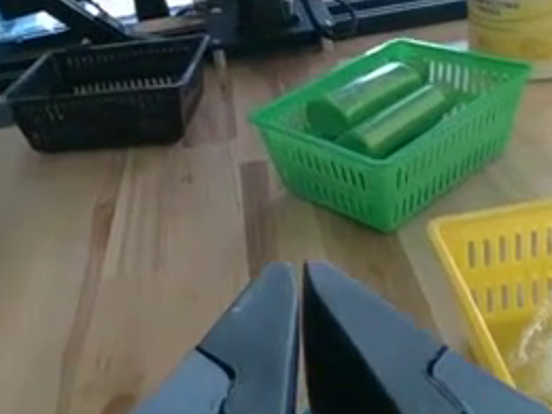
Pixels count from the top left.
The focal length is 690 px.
width of the green tray at (x=376, y=190) less than 0.3 meters?
Options: Yes | No
Answer: Yes
Answer up or down. In the frame, which way is the green tray at (x=376, y=190) from the green tube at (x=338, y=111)?
Options: down | up
Answer: down
